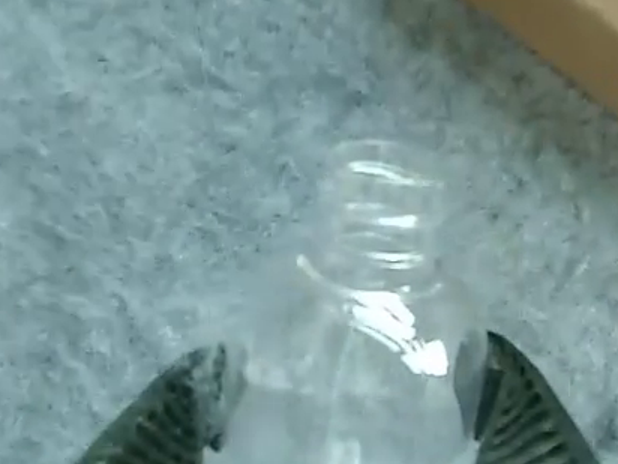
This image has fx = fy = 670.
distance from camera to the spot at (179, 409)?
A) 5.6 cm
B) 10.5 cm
B

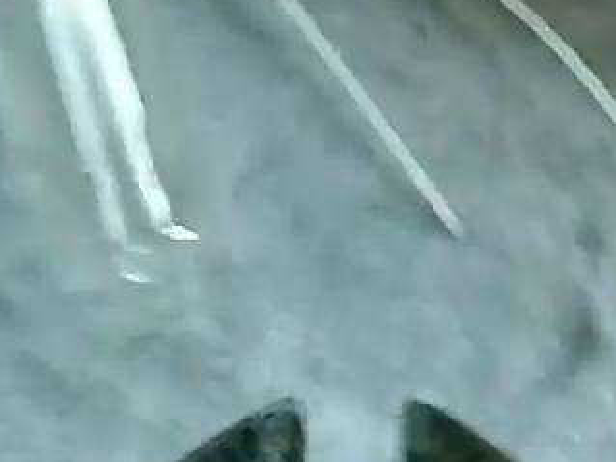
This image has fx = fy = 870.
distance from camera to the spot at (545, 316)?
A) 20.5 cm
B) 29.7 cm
A

